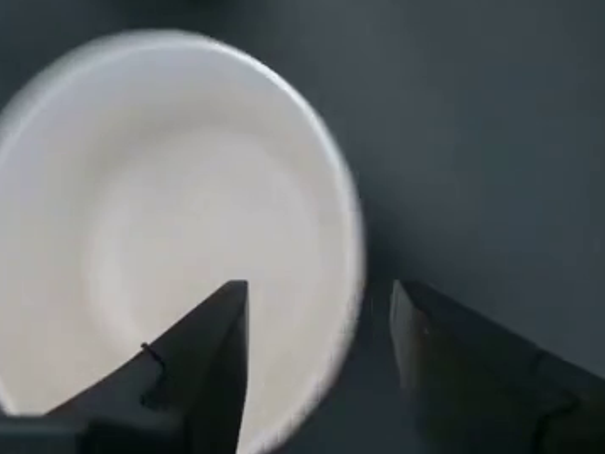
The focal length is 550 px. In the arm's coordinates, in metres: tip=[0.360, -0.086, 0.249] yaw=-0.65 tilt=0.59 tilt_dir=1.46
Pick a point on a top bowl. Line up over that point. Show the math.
Top bowl: at (160, 231)
Spot straight below the gripper: (414, 285)
Gap right in the picture ≈ -0.124 m
Gap up in the picture ≈ 0.030 m
Picture right, in the arm's axes = (cos(yaw), sin(yaw)) = (cos(-0.65), sin(-0.65)) = (0.796, -0.605)
Picture up, in the arm's axes = (-sin(yaw), cos(yaw)) = (0.605, 0.796)
Move = gap right · picture right + gap up · picture up = -0.124 · (0.796, -0.605) + 0.030 · (0.605, 0.796) = (-0.081, 0.099) m
Target = tip + move = (0.360, -0.086) + (-0.081, 0.099) = (0.279, 0.013) m
Distance to move = √((-0.081)² + 0.099²) = 0.128 m
Lined up before moving (within 0.02 m)? 0.128 ≥ 0.02, so no
